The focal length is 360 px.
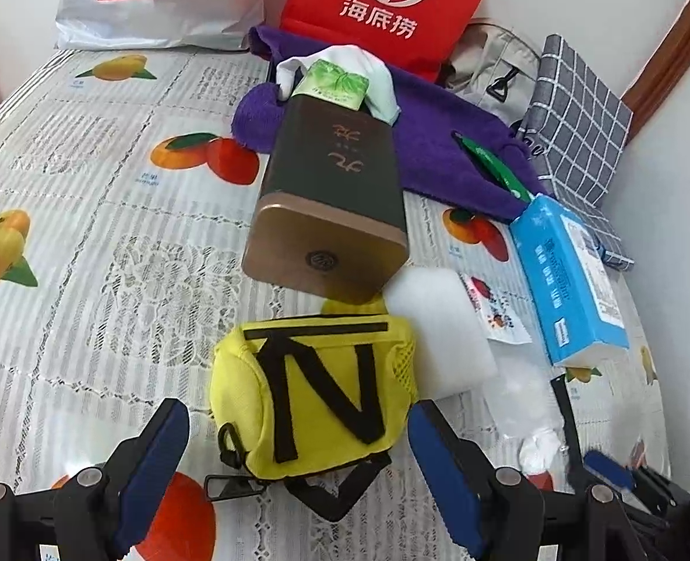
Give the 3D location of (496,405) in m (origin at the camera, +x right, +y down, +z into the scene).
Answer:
(0.110, 0.085, 0.227)

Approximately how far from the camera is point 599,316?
0.817ft

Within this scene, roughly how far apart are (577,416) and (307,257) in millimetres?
280

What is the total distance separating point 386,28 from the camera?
0.376 metres

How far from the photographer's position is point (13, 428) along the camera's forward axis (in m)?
0.104

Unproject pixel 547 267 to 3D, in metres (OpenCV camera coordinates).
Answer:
(0.190, -0.015, 0.297)

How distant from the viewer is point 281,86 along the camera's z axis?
300 millimetres

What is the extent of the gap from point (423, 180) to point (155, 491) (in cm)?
29.2

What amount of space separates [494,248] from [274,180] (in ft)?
0.787

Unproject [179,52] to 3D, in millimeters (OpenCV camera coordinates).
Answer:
(-176, -266, 316)

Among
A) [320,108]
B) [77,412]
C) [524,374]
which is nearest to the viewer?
[77,412]

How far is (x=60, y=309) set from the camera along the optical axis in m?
0.146

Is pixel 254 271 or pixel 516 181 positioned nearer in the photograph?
pixel 254 271

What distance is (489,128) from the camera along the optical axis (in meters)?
0.455

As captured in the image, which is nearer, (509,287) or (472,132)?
(509,287)

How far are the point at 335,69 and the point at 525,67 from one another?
32.7 centimetres

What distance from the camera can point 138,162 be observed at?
217 millimetres

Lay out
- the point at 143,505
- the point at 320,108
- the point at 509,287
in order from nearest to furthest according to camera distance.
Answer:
the point at 143,505 < the point at 320,108 < the point at 509,287

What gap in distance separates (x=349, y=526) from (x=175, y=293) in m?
0.155

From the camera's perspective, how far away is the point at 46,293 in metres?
0.146

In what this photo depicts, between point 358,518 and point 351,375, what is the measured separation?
0.250ft

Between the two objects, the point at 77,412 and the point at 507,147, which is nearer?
the point at 77,412

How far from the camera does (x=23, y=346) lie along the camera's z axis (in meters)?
0.126
